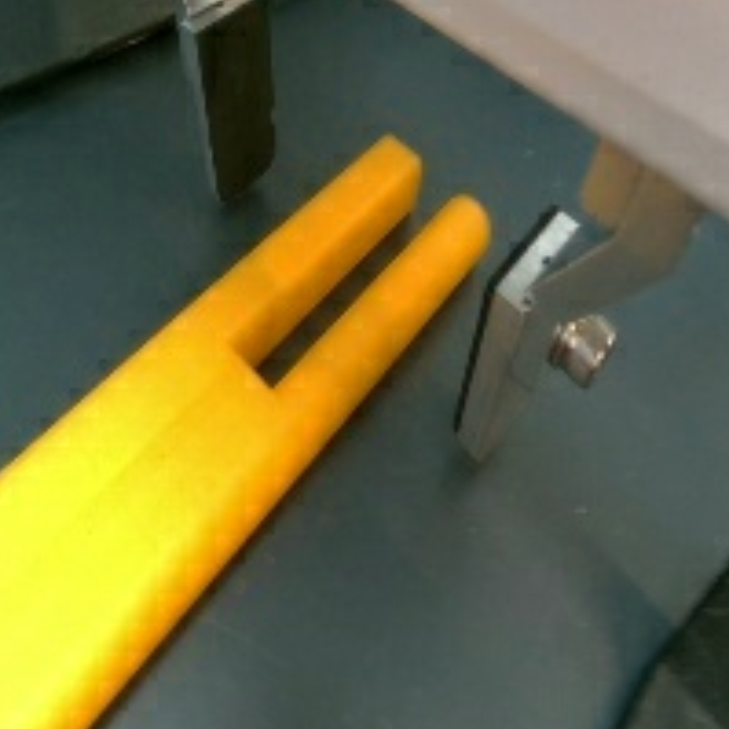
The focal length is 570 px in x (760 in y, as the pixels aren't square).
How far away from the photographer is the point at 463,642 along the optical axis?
0.118 metres

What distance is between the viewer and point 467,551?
0.128 metres

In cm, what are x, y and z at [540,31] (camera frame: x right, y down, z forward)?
(2.0, -2.9, 6.9)

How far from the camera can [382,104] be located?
0.206 metres

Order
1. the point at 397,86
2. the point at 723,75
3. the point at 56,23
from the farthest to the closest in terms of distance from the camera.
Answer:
the point at 397,86
the point at 56,23
the point at 723,75

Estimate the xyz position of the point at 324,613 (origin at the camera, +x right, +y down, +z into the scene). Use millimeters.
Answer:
(-8, 39, 116)

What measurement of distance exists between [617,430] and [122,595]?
121 millimetres

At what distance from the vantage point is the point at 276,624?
4.47 inches

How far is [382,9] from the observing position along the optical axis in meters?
0.239

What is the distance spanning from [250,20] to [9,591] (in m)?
0.123

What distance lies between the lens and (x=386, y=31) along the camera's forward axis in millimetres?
231

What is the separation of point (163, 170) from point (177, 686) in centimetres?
11.8

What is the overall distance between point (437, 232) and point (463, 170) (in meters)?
0.048

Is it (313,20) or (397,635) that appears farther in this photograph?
(313,20)

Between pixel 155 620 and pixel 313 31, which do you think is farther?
pixel 313 31

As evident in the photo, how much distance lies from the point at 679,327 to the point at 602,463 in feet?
0.162

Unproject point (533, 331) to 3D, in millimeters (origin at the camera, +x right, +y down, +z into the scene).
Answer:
(32, -5, 114)

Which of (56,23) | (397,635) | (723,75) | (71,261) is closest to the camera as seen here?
(723,75)

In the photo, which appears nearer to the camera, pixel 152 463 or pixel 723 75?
pixel 723 75

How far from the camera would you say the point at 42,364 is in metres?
0.135

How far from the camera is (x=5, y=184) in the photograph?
162 millimetres

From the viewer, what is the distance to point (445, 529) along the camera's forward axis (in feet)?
0.425

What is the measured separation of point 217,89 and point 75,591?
0.108 meters
